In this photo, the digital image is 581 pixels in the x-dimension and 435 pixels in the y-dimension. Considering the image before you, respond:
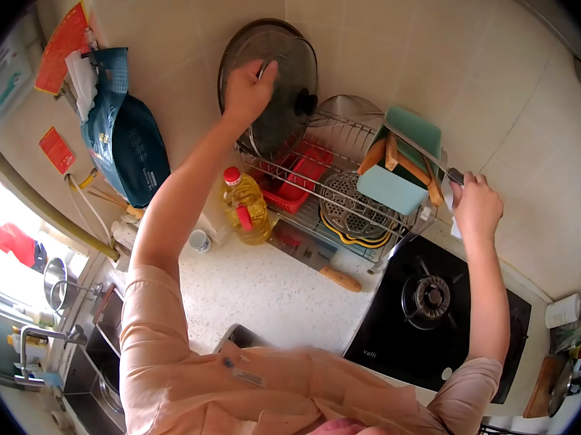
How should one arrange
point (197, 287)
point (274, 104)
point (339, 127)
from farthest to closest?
point (197, 287), point (339, 127), point (274, 104)

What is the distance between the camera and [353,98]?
0.41 m

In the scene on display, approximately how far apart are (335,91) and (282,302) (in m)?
0.60

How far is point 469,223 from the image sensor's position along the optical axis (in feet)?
0.77

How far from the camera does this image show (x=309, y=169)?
57.8 centimetres

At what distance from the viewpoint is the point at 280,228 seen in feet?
2.31

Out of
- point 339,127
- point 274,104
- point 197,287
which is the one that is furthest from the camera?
point 197,287

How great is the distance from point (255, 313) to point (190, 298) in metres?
0.21

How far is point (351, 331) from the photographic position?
0.54 m

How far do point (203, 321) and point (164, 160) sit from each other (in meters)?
0.47

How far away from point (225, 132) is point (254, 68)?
103 mm

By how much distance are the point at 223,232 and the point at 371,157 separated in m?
0.50

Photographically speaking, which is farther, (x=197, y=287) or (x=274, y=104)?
(x=197, y=287)

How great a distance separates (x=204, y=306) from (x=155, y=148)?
0.48 meters

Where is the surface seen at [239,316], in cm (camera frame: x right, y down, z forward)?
(-14.4, 27.5, 56.8)

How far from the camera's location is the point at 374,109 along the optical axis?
421 millimetres

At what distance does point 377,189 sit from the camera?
39.7 cm

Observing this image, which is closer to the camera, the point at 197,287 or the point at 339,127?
the point at 339,127

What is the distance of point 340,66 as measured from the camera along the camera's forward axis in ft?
1.50

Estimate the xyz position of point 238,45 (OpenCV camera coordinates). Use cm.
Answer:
(-9.0, -29.7, 29.0)

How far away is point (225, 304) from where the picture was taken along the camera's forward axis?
586 millimetres

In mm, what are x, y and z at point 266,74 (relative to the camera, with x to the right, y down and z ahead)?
(-32, -192, 254)
